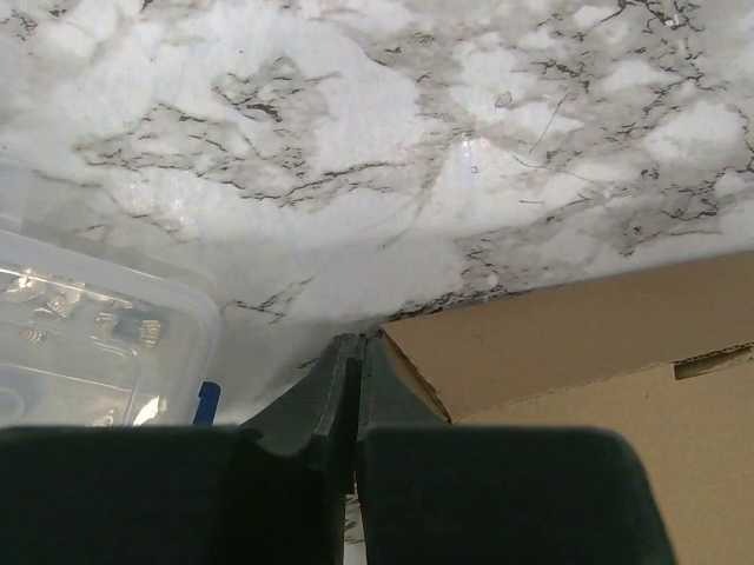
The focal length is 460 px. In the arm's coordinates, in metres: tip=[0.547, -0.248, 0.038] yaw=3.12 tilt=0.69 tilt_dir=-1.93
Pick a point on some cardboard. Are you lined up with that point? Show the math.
Cardboard: pixel (642, 356)
Where the gripper would land if lowered vertically: (351, 334)
Error right in the picture ≈ 0.069 m
Error up in the picture ≈ 0.005 m, ignoring height (the point only appears below the landing spot because of the viewpoint)
Picture right, in the arm's axes = (cos(yaw), sin(yaw)) = (cos(3.12), sin(3.12)) = (-1.000, 0.022)
Picture up, in the arm's axes = (-sin(yaw), cos(yaw)) = (-0.022, -1.000)
Move = error right · picture right + error up · picture up = 0.069 · (-1.000, 0.022) + 0.005 · (-0.022, -1.000) = (-0.069, -0.003) m
Goal = tip + move = (0.547, -0.248) + (-0.069, -0.003) = (0.478, -0.251) m
Distance to move = √((-0.069)² + (-0.003)²) = 0.069 m
Lined up (within 0.02 m)? 0.069 ≥ 0.02, so no
